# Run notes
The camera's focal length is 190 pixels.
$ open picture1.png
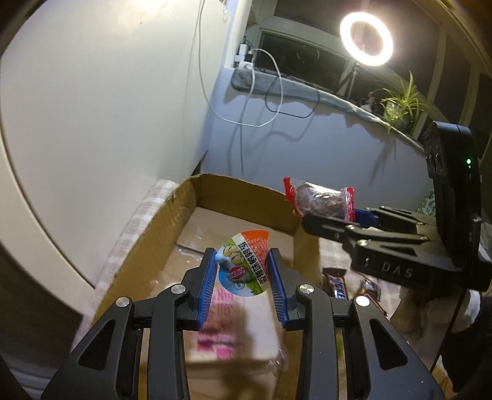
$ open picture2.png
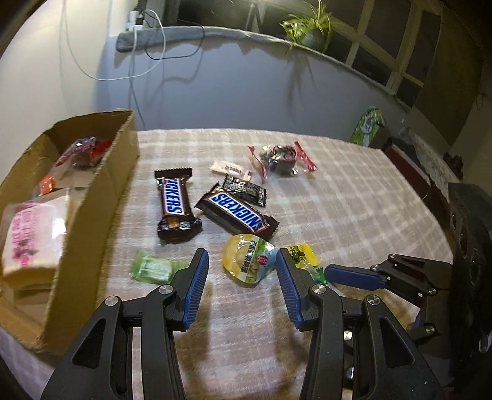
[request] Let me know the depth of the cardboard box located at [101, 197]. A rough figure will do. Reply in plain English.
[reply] It's about 125 mm away.
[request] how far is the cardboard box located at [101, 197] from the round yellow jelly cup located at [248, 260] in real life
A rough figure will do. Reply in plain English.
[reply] That's roughly 133 mm.
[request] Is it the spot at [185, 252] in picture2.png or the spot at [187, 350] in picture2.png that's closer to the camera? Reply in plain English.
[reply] Going with the spot at [187, 350] in picture2.png.
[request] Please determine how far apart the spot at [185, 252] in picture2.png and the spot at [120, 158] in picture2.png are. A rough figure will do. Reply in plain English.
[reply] Roughly 115 mm.
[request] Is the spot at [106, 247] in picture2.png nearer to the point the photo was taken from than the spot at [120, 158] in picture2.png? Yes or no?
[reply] yes
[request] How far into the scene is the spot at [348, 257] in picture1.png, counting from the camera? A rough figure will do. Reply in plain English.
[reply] About 268 mm.
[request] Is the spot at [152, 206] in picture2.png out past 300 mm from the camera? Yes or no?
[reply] no
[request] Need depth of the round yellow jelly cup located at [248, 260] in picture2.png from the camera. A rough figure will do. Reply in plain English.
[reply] Somewhere near 146 mm.
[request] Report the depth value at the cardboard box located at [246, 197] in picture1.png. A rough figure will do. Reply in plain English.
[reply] About 263 mm from the camera.
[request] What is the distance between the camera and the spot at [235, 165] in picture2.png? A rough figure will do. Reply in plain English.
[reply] Looks like 234 mm.
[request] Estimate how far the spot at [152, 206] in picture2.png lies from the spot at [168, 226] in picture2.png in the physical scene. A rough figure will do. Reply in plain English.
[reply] Around 39 mm.
